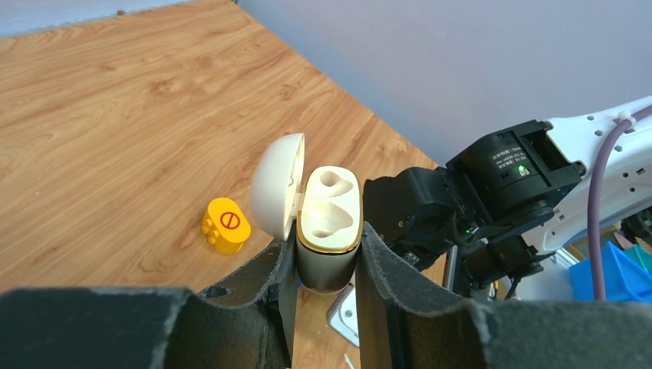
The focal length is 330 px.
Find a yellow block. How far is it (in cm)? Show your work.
Position in the image: (225, 225)
Opposite edges: (209, 202), (240, 249)
Apparent size = √((240 − 209)² + (249 − 202)²) = 56 px
True size ≈ 6.7 cm
Distance = focal length × true size / apparent size = 330 × 6.7 / 56 = 39.5 cm
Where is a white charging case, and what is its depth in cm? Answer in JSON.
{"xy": [329, 223], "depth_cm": 11.5}
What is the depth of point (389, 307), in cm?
6.7
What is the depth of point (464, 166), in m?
0.303
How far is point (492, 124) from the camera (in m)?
0.765
